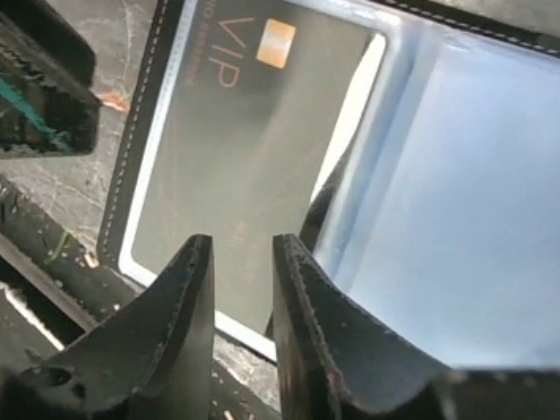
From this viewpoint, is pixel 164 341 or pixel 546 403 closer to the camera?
pixel 546 403

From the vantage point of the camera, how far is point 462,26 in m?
0.15

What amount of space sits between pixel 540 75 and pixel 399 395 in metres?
0.10

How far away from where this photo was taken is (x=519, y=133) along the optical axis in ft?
0.49

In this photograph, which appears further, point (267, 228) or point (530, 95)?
point (267, 228)

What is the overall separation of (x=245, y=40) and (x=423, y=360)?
0.11 m

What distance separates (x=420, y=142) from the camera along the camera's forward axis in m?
0.16

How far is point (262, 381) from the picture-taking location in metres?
0.20

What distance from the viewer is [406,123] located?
0.523 feet

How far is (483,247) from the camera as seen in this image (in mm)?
155

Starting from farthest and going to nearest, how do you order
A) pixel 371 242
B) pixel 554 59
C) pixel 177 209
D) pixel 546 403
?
pixel 177 209 → pixel 371 242 → pixel 554 59 → pixel 546 403

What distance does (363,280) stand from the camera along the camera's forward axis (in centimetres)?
16.9

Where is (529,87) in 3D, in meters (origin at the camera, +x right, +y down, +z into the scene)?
(0.053, -0.026, 0.146)

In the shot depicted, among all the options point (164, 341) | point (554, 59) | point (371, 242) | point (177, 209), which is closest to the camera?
point (164, 341)

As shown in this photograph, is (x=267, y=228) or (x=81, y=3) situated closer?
(x=267, y=228)

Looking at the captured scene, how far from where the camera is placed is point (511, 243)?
15.3cm

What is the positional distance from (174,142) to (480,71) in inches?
3.35

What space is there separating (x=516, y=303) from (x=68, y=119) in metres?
0.10

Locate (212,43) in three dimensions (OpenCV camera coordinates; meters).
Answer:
(-0.018, -0.045, 0.179)

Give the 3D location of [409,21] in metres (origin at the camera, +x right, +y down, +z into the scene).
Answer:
(0.030, -0.044, 0.157)

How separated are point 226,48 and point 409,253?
0.231ft

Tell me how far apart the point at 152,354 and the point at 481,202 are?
9.6 cm

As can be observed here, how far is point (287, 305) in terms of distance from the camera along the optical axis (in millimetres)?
103
